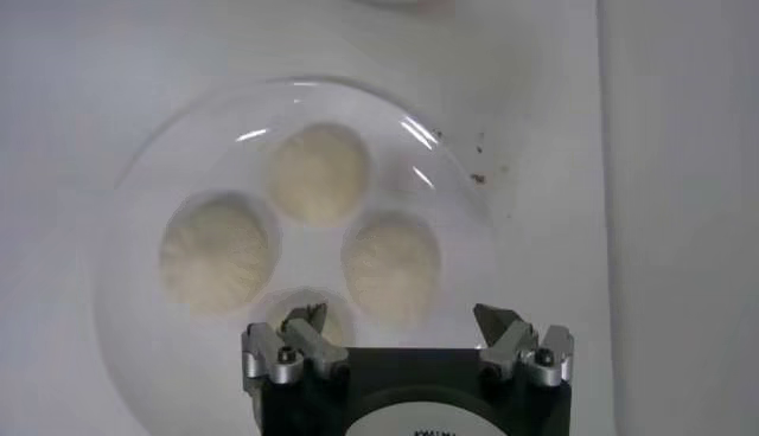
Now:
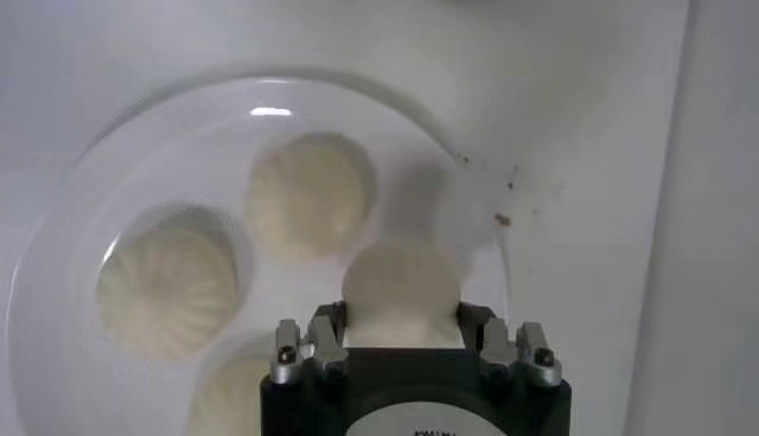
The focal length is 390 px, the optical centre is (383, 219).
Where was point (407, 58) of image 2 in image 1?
[380, 60]
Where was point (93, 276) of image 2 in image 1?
[153, 253]
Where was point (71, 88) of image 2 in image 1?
[120, 111]
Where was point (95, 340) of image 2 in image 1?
[160, 305]
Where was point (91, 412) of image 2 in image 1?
[163, 365]
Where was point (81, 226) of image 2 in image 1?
[141, 213]
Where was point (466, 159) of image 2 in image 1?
[439, 133]
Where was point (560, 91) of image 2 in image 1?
[507, 72]
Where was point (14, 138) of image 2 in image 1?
[81, 154]
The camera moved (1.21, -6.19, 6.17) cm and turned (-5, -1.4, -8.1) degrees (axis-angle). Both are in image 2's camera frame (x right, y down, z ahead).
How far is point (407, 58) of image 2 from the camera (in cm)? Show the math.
In image 1: (380, 60)
Lens distortion: small
With the camera's turn undone = (380, 60) rotated by (5, 1.4, 8.1) degrees = (415, 21)
Shift in y = 21 − 58 = -37 px
Pixels from centre = 21 − 219 = -198 px
Depth = (focal length × move down − pixels from centre × move ahead) ÷ shift = (390 × (-6.19) − (-198) × 6.17) ÷ (-37) = (-2414.1 − (-1221.66)) ÷ (-37) = -1192.44 ÷ (-37) = 32.2 cm
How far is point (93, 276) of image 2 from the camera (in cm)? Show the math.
In image 1: (153, 253)
Lens distortion: small
With the camera's turn undone = (153, 253) rotated by (5, 1.4, 8.1) degrees = (166, 187)
Shift in y = 187 − 276 = -89 px
Pixels from centre = 187 − 219 = -32 px
Depth = (focal length × move down − pixels from centre × move ahead) ÷ shift = (390 × (-6.19) − (-32) × 6.17) ÷ (-89) = (-2414.1 − (-197.44)) ÷ (-89) = -2216.66 ÷ (-89) = 24.9 cm
